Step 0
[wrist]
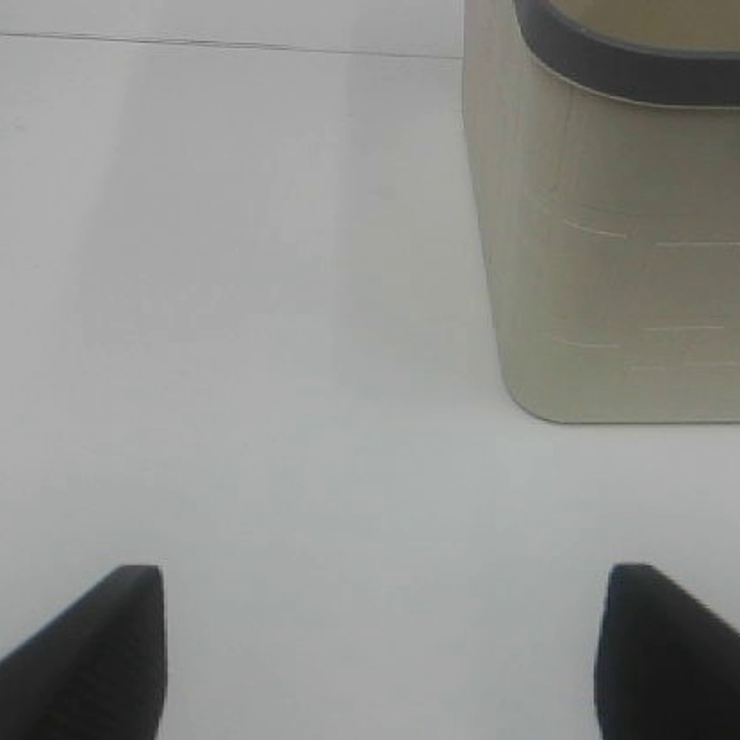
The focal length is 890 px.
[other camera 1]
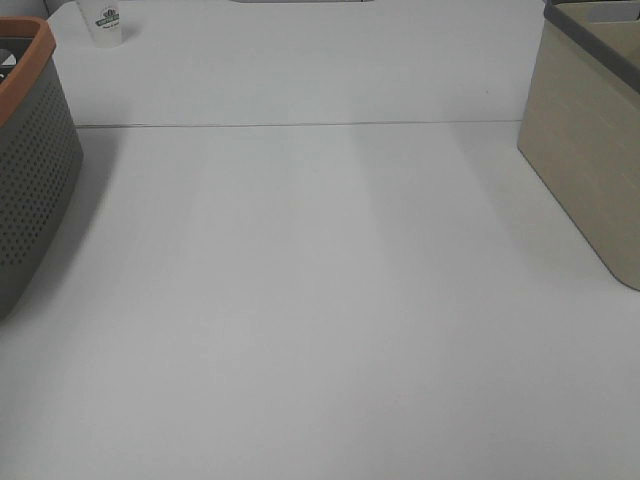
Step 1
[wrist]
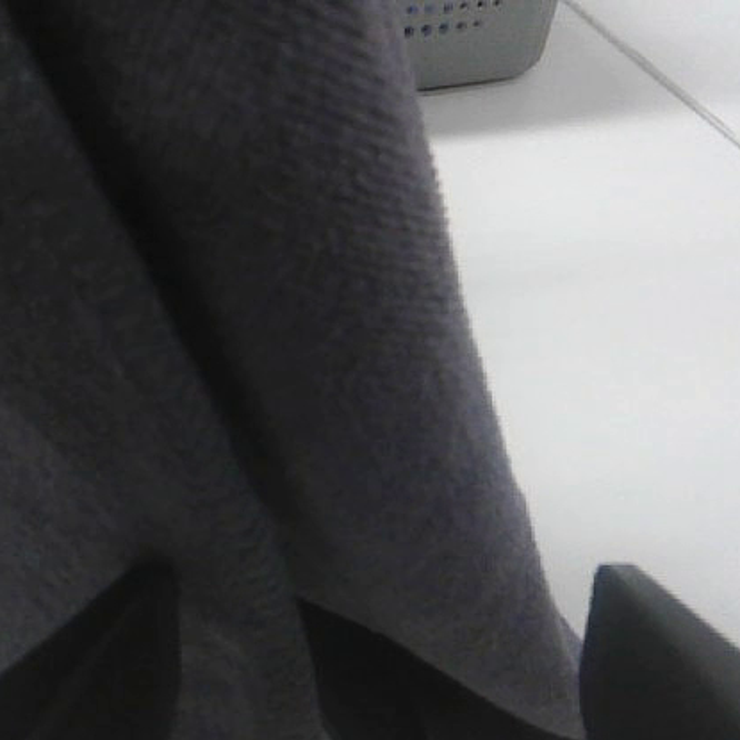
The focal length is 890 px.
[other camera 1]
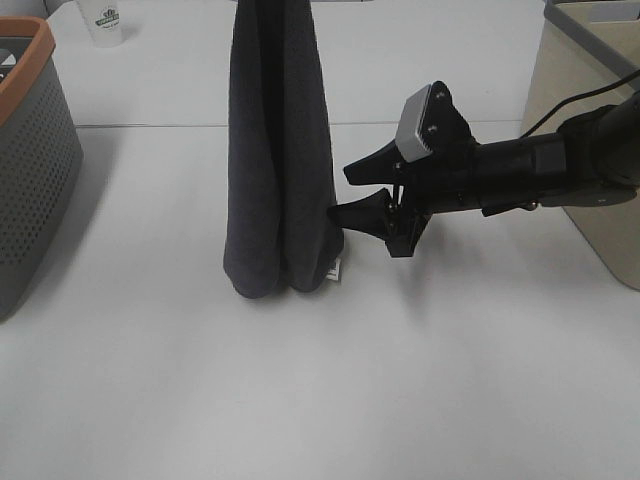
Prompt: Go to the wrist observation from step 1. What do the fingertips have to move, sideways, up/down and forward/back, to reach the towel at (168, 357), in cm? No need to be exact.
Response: Should be 2cm to the left, 4cm up and 1cm back.

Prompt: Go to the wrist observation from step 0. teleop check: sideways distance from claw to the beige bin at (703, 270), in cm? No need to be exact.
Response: Probably 14cm to the right.

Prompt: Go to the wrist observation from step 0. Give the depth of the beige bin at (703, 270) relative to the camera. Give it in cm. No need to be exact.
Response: Its depth is about 38cm.

